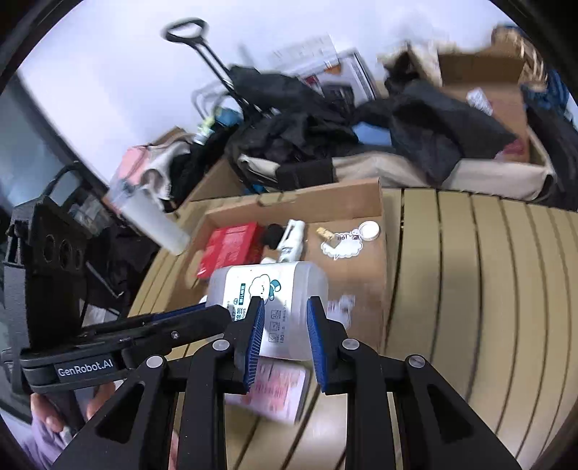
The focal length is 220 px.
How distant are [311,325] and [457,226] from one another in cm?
27.2

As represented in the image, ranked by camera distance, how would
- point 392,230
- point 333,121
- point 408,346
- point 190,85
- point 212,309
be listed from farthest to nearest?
point 190,85, point 333,121, point 392,230, point 408,346, point 212,309

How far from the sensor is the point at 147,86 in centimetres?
82.3

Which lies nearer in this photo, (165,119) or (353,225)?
(353,225)

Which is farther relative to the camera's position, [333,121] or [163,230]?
[333,121]

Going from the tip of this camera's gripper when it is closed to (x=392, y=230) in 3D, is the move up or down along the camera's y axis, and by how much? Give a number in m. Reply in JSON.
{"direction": "up", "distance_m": 0.058}

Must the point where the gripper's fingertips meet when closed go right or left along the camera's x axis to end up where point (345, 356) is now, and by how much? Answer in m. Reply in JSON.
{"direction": "right", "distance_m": 0.021}

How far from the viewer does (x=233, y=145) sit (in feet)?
1.823

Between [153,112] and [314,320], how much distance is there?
146.9 cm

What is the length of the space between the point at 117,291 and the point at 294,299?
1.054m

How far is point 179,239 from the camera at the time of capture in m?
0.472

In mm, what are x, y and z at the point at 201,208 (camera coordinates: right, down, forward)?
(-226, -100, 567)

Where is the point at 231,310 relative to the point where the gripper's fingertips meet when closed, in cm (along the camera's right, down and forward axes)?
(-3.8, 0.8, 1.5)

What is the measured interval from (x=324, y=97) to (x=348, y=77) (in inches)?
4.23

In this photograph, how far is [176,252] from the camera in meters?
0.482

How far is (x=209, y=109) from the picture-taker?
907mm

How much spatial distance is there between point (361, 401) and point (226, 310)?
11.1 centimetres

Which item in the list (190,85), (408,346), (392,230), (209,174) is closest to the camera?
(408,346)

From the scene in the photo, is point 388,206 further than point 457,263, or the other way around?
point 388,206

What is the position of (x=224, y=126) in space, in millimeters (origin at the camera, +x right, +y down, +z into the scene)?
(-206, -406, 666)

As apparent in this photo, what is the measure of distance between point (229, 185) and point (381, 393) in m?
0.750

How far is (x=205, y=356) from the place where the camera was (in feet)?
0.222

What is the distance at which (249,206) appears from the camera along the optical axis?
0.351 meters

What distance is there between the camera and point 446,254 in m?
0.229

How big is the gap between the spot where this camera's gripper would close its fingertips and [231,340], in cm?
5.4

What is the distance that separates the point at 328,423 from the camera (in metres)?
0.184

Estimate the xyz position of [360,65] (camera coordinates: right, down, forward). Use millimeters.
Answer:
(230, -546, 485)
